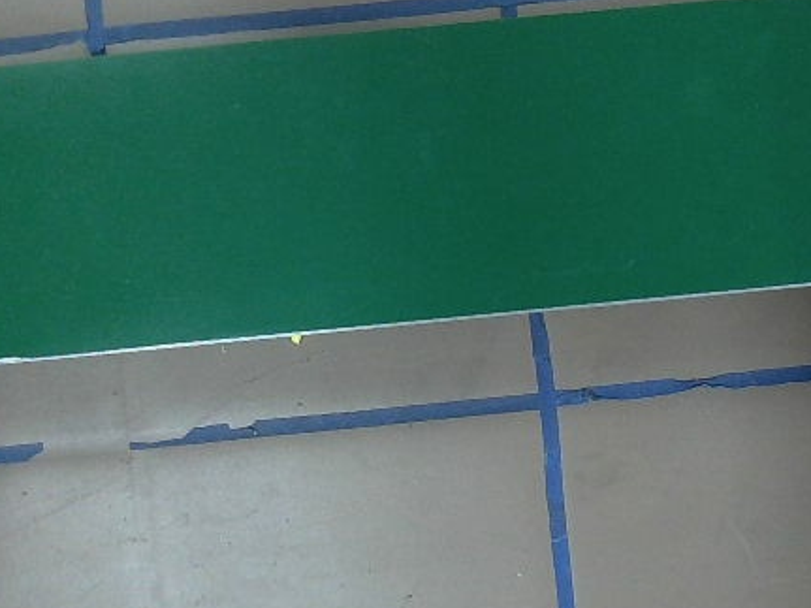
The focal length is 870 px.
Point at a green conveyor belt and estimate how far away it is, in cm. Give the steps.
Position in the image: (486, 168)
Edges: (503, 23), (530, 308)
Apparent size = √((530 − 503)² + (308 − 23)²) = 286 px
Real size ≈ 14.7 cm
Distance from the camera = focal length × real size / apparent size = 870 × 14.7 / 286 = 44.7 cm
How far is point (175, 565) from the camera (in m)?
0.53
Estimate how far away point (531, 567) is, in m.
0.53
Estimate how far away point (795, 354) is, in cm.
53.0
